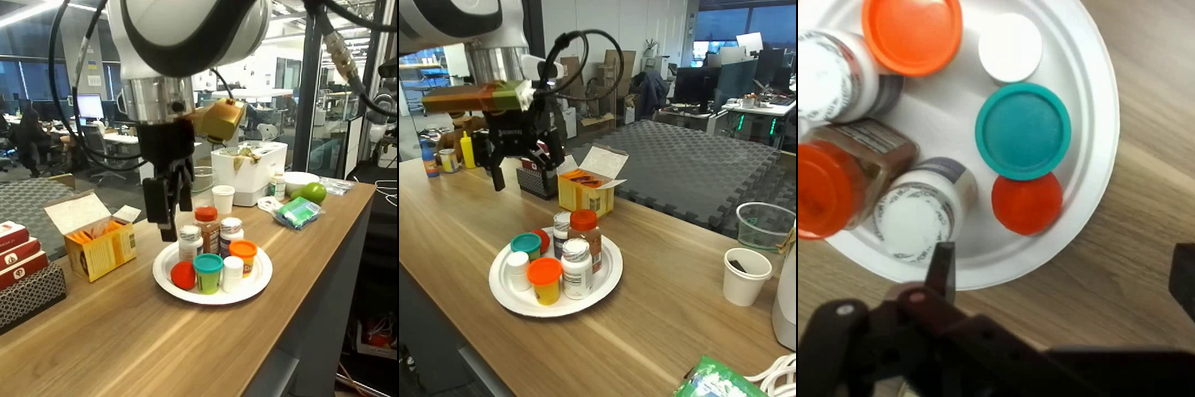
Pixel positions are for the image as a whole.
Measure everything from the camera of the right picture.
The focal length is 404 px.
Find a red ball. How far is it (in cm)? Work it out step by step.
Location: (1026, 205)
Edges: (992, 208), (1062, 202)
Span in pixels = sqrt((1062 - 992)**2 + (208 - 202)**2) = 70 px
True span ~ 4.2 cm
Distance from the camera = focal length * true span / span in pixels = 404 * 4.2 / 70 = 24.2 cm
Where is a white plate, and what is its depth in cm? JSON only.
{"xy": [1100, 127], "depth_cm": 24.8}
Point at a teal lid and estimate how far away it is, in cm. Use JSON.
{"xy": [1023, 131], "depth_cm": 22.0}
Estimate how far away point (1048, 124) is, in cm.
21.8
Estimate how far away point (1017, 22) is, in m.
0.202
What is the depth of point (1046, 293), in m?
0.301
